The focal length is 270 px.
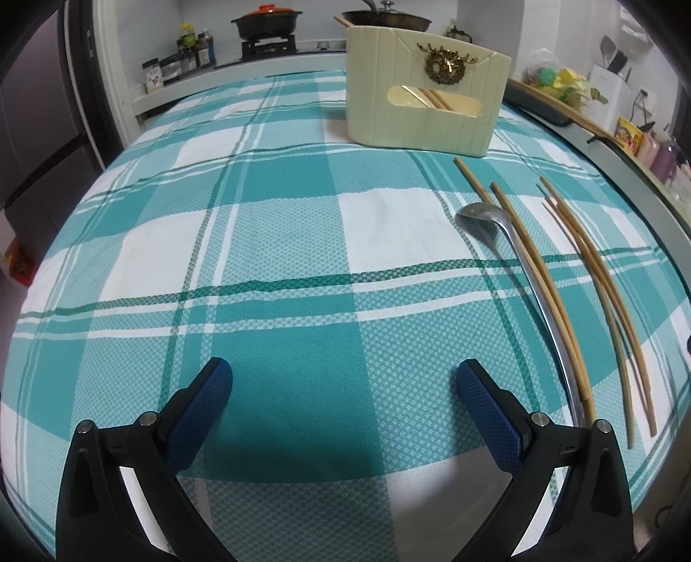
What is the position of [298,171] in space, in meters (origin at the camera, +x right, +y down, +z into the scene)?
(-0.037, -0.094, 0.204)

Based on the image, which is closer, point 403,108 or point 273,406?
point 273,406

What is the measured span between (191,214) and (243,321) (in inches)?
4.36

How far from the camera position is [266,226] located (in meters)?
0.163

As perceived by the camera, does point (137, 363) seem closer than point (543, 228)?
Yes

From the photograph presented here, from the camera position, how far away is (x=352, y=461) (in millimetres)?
86

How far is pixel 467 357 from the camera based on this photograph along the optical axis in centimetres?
11.2

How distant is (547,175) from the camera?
0.771 feet

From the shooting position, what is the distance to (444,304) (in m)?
0.129

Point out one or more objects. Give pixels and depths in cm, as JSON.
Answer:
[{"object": "cream utensil holder", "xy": [426, 93], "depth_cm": 18.8}, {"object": "teal checked cloth", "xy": [277, 242], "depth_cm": 15.4}, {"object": "metal spoon", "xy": [483, 209], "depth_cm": 15.6}]

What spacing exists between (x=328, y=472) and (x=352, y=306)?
7.6cm

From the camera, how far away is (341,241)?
15.4 centimetres

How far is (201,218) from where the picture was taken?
0.171 m

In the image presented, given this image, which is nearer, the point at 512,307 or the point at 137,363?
the point at 137,363

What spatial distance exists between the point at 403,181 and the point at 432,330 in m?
0.129

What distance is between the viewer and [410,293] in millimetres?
133

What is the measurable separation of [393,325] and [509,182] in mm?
205

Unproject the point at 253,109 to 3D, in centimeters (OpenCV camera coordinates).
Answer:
(-14.0, -27.5, 33.2)
